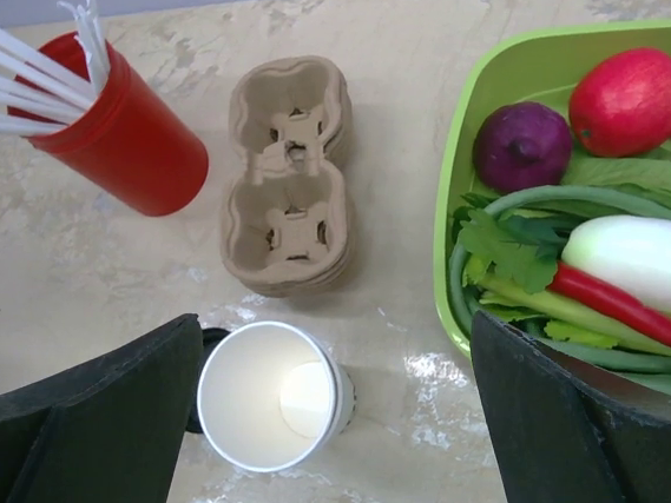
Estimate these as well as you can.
What's the distance from my viewpoint to point (x=386, y=70)? Answer in cm.
Answer:
49.3 centimeters
Could you work out the distance between point (x=561, y=171) and point (x=386, y=70)? Answer in cm.
Answer:
22.0 centimeters
How far does the camera sit from point (x=27, y=402)? Answer in cm.
Answer:
7.6 centimeters
Which is closer to the camera if you compare point (x=551, y=382) and point (x=561, y=171)?
Answer:
Point (x=551, y=382)
How far is point (x=388, y=220) from where the picture was taken? Answer in cm.
Answer:
43.4 centimeters
Work out which of point (x=583, y=364) and point (x=216, y=126) is closer to the camera.
Answer:
Point (x=583, y=364)
Between point (x=551, y=382) and point (x=216, y=126), how far is it? Answer in cm.
Answer:
49.9 centimeters
